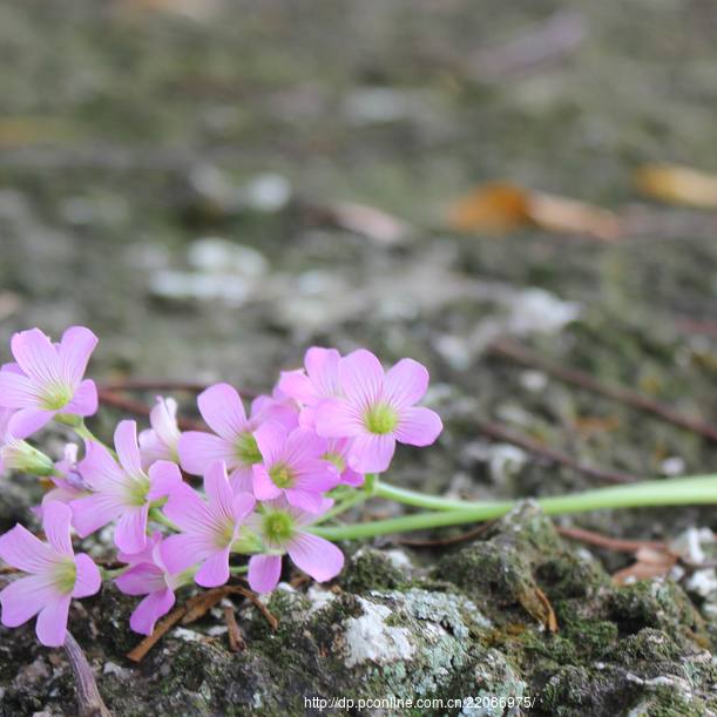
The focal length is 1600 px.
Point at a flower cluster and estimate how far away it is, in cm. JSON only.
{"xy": [163, 467], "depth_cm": 20.8}
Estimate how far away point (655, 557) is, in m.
0.252
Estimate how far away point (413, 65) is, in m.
0.513
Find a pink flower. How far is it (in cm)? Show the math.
Pixel: (45, 576)
Opposite edges: (41, 641), (51, 504)
Span in pixels = sqrt((51 - 41)^2 + (641 - 504)^2) = 137 px
True span ≈ 1.8 cm
Depth = focal length * true span / span in pixels = 1600 * 1.8 / 137 = 21.0 cm
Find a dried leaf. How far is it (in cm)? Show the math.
Pixel: (531, 212)
Opposite edges: (454, 205), (619, 222)
Span in pixels = sqrt((619 - 454)^2 + (222 - 205)^2) = 166 px
True span ≈ 4.1 cm
Depth = focal length * true span / span in pixels = 1600 * 4.1 / 166 = 39.5 cm
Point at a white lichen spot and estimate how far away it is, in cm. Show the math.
Pixel: (376, 637)
Opposite edges: (344, 622), (413, 656)
Span in pixels = sqrt((413 - 344)^2 + (656 - 622)^2) = 77 px
True span ≈ 1.0 cm
Depth = focal length * true span / span in pixels = 1600 * 1.0 / 77 = 20.8 cm
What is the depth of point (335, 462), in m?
0.214
